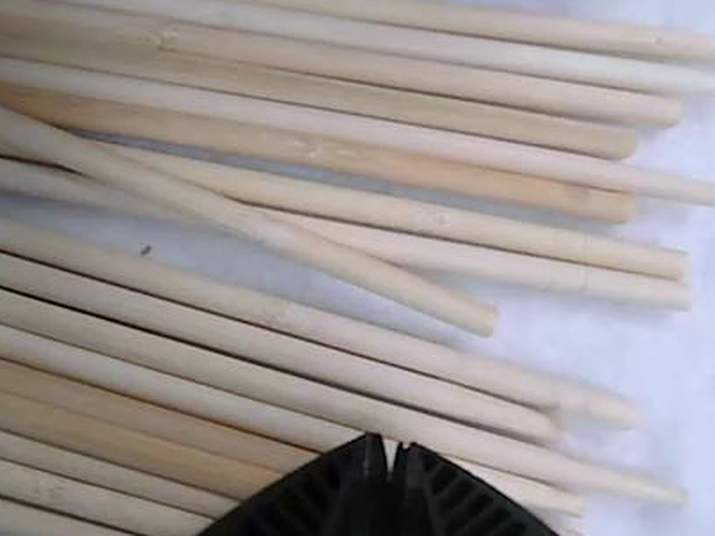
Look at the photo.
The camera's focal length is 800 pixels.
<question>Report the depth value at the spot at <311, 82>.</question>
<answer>168 millimeters</answer>
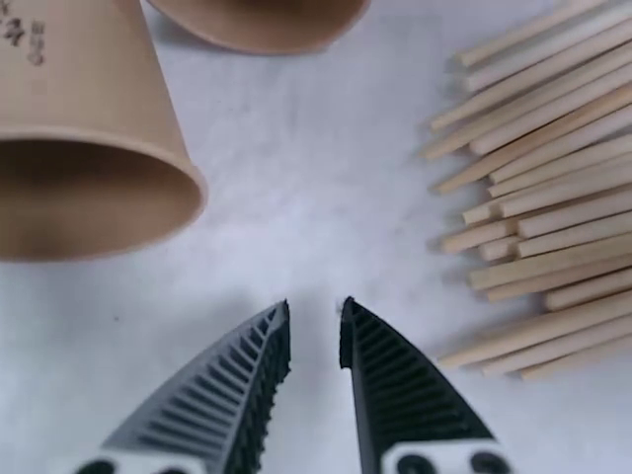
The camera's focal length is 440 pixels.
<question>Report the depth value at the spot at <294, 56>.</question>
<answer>156 millimeters</answer>
